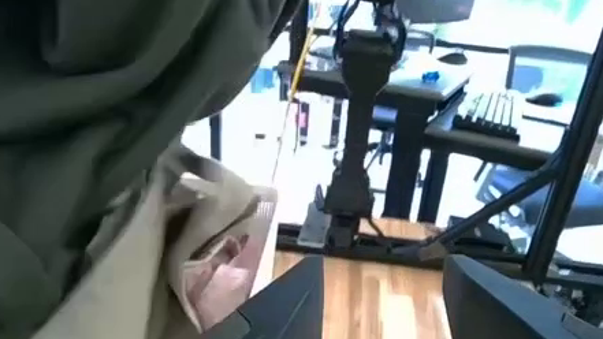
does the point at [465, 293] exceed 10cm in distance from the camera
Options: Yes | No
No
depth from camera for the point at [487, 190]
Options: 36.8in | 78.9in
78.9in
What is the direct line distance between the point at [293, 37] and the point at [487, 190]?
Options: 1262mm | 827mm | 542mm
1262mm
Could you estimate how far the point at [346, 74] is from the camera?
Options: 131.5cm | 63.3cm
63.3cm
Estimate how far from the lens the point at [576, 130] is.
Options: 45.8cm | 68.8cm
68.8cm
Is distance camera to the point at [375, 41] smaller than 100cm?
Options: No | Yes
Yes
